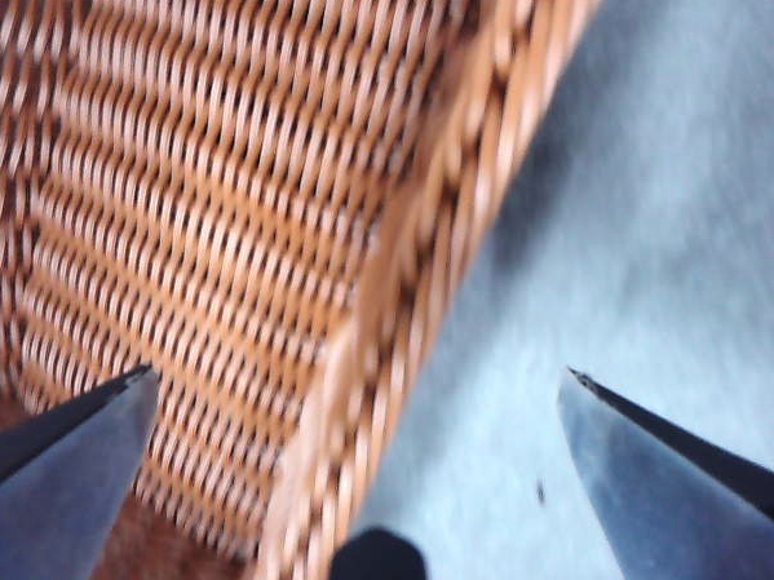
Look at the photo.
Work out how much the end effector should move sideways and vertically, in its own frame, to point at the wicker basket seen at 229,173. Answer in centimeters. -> 4.7 centimeters left, 3.2 centimeters up
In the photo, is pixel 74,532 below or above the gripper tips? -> Below
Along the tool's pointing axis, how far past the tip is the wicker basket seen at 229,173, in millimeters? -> Approximately 77 millimeters
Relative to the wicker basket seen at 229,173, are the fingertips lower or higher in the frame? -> Lower
